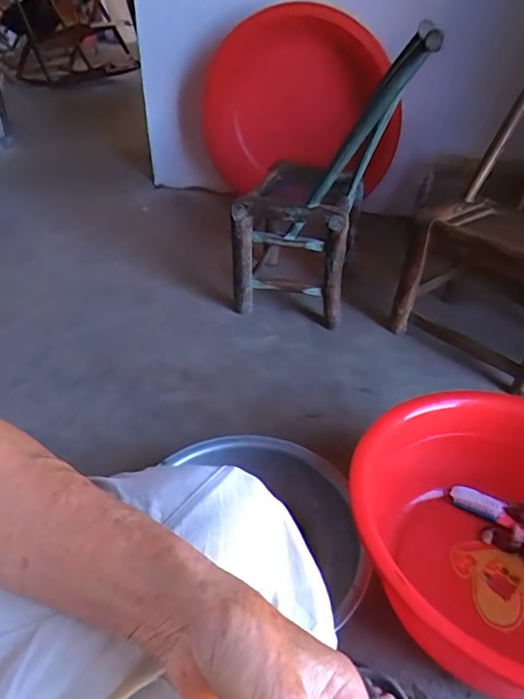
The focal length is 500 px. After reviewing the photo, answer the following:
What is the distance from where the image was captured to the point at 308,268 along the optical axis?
1471mm

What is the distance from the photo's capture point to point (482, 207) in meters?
1.19

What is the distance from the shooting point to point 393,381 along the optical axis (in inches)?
44.86

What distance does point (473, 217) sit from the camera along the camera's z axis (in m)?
1.20

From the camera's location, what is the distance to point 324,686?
0.784ft

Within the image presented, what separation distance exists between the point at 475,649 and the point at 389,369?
0.70 metres

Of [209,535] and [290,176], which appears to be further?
[290,176]

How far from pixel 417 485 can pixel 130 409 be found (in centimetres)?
59.5

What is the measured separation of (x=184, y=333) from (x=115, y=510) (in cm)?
99.1

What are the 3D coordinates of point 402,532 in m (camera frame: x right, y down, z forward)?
(0.221, 0.288, 0.793)

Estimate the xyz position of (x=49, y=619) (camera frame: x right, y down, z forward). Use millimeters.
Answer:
(-118, 150, 280)

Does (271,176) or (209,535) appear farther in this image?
(271,176)

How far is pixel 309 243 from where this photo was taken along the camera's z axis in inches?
45.26

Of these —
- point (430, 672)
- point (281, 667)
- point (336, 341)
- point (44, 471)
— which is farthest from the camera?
point (336, 341)

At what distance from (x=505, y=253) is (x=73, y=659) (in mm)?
1030

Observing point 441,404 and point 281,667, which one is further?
point 441,404

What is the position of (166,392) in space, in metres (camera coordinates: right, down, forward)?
(-0.209, 0.093, 1.104)

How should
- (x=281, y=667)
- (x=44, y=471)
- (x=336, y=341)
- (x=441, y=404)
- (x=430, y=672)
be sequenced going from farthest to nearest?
1. (x=336, y=341)
2. (x=441, y=404)
3. (x=430, y=672)
4. (x=44, y=471)
5. (x=281, y=667)

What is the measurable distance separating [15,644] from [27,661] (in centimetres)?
1.2

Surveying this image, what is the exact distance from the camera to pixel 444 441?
0.85m

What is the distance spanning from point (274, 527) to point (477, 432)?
2.045ft

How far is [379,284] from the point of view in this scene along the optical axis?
4.479 ft

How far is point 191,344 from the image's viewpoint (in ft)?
3.97
